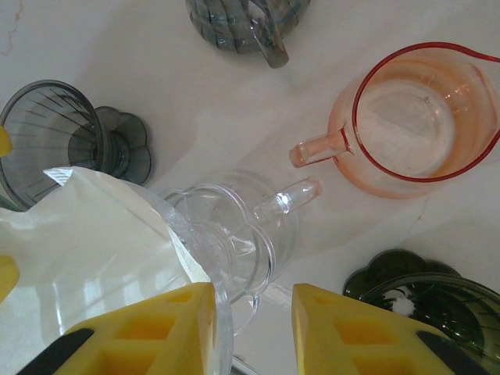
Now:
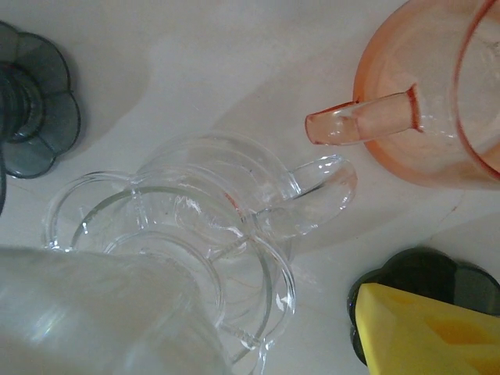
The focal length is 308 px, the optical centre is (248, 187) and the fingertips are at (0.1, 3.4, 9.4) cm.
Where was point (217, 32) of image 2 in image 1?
[239, 104]
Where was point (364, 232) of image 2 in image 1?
[350, 238]
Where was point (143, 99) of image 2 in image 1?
[192, 149]
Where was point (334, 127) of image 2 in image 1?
[300, 152]
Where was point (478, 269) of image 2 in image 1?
[444, 265]
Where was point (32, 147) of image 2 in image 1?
[123, 180]
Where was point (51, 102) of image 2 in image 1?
[134, 154]
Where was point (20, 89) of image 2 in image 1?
[118, 145]
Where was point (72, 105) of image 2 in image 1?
[147, 154]
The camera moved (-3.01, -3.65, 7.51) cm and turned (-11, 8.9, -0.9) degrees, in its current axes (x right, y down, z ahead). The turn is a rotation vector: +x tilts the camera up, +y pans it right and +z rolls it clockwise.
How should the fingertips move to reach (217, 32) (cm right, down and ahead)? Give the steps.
In image 1: (239, 104)
Lens distortion: small
With the camera's turn undone = (239, 104) rotated by (11, -8.9, 0.9) degrees = (190, 33)
Shift in x = 190 - 217 = -27 px
Pixels from centre = 190 - 248 = -58 px
Depth = (focal length × move right - pixels from centre × move ahead) / shift = (308 × (-3.01) - (-58) × 7.51) / (-27) = (-927.08 - (-435.58)) / (-27) = -491.5 / (-27) = 18.2 cm
Right of the camera = (x - centre x) × depth / focal length = (217 - 248) × 18.2 / 308 = -1.8 cm
Down from the camera = (y - centre y) × depth / focal length = (32 - 187) × 18.2 / 308 = -9.2 cm
From the fingertips = (right, down, depth) - fingertips = (-1.8, -9.2, 18.2) - (0.1, 3.4, 9.4) = (-1.9, -12.6, 8.8) cm
Between the fingers? no
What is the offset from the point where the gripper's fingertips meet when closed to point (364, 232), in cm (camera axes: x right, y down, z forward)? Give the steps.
In image 1: (350, 238)
Lens distortion: small
With the camera's turn undone = (350, 238) rotated by (11, -8.9, 0.9) degrees = (298, 179)
Shift in x = 298 - 364 = -66 px
Pixels from centre = 298 - 248 = 50 px
Depth = (focal length × move right - pixels from centre × move ahead) / shift = (308 × (-3.01) - 50 × 7.51) / (-66) = (-927.08 - 375.5) / (-66) = -1302.58 / (-66) = 19.7 cm
Right of the camera = (x - centre x) × depth / focal length = (364 - 248) × 19.7 / 308 = 7.4 cm
Down from the camera = (y - centre y) × depth / focal length = (232 - 187) × 19.7 / 308 = 2.9 cm
From the fingertips = (right, down, depth) - fingertips = (7.4, 2.9, 19.7) - (0.1, 3.4, 9.4) = (7.3, -0.5, 10.3) cm
Between the fingers? no
